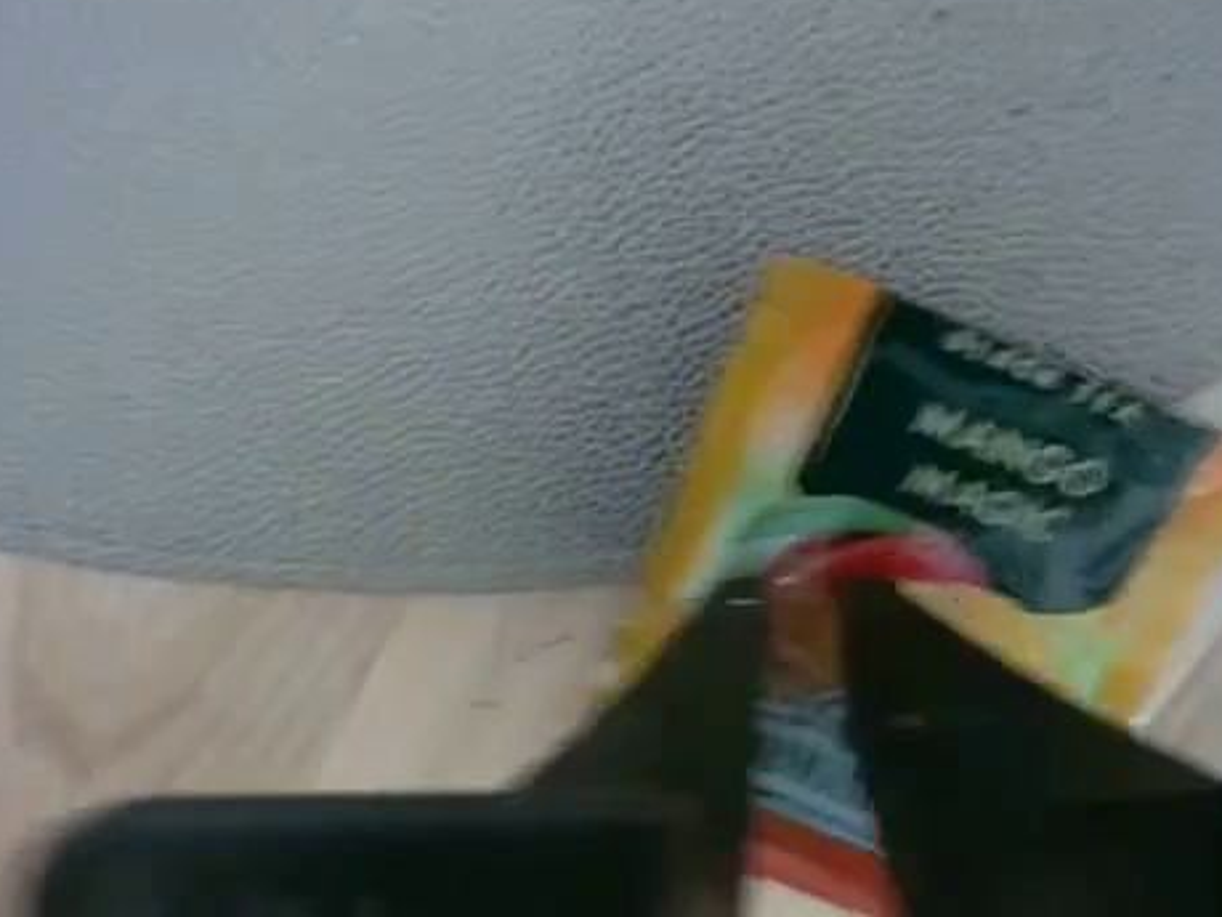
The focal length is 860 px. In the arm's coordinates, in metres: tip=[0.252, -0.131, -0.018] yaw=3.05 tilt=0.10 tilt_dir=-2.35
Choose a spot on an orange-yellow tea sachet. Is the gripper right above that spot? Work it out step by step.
Orange-yellow tea sachet: pixel (997, 466)
Where the gripper would land: (790, 597)
Gap right in the picture: about 0.019 m
Gap up in the picture: about 0.022 m
Picture right, in the arm's axes = (cos(yaw), sin(yaw)) = (cos(3.05), sin(3.05)) = (-0.996, 0.091)
Picture up, in the arm's axes = (-sin(yaw), cos(yaw)) = (-0.091, -0.996)
Move = gap right * picture right + gap up * picture up = 0.019 * (-0.996, 0.091) + 0.022 * (-0.091, -0.996) = (-0.021, -0.020) m
Target = tip + move = (0.252, -0.131) + (-0.021, -0.020) = (0.231, -0.151) m
Length of the move = sqrt((-0.021)^2 + (-0.020)^2) = 0.029 m
Lined up (within 0.02 m)? 0.029 >= 0.02, so no
